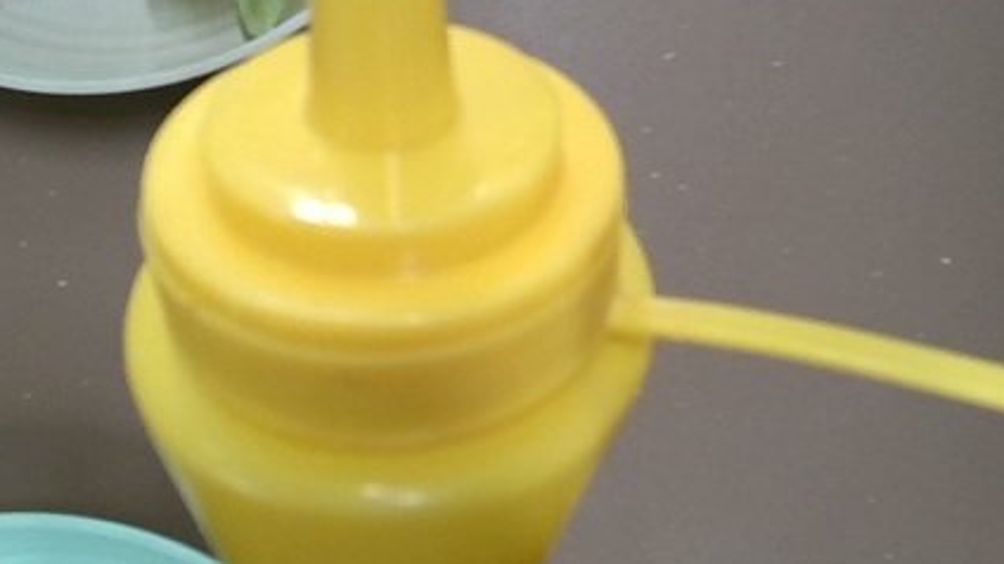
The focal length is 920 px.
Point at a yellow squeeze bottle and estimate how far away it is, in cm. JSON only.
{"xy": [382, 375], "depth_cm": 7.0}
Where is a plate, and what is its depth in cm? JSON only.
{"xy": [124, 20], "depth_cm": 24.9}
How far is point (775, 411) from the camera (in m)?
0.27
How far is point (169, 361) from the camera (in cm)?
7.7
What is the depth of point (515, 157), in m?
0.07
